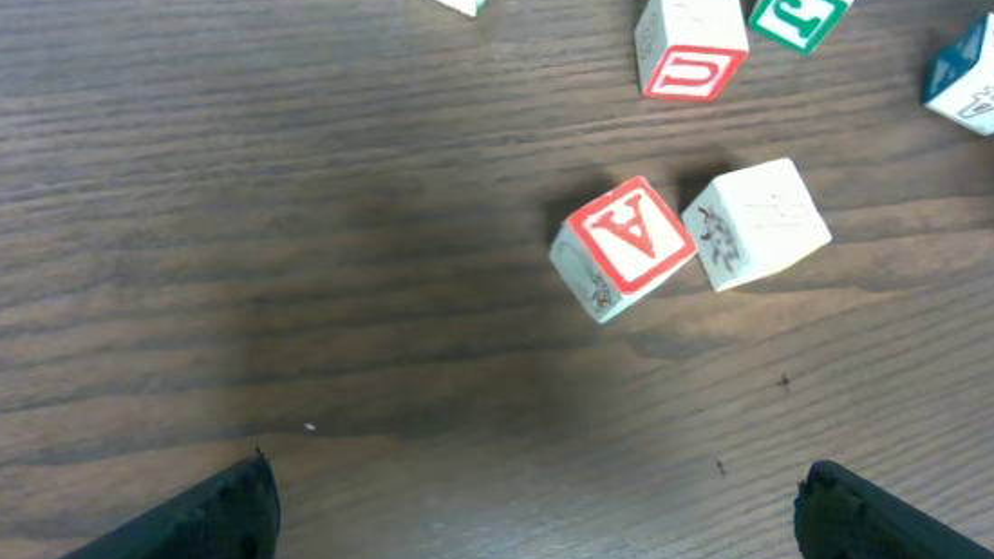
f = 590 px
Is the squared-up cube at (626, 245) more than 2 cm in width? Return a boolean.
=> true
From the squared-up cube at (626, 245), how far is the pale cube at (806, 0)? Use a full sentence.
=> In the real scene, the squared-up cube at (626, 245) and the pale cube at (806, 0) are separated by 14.0 cm, point to point.
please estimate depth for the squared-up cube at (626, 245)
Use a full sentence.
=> Relative to the camera, the squared-up cube at (626, 245) sits at a depth of 17.0 cm.
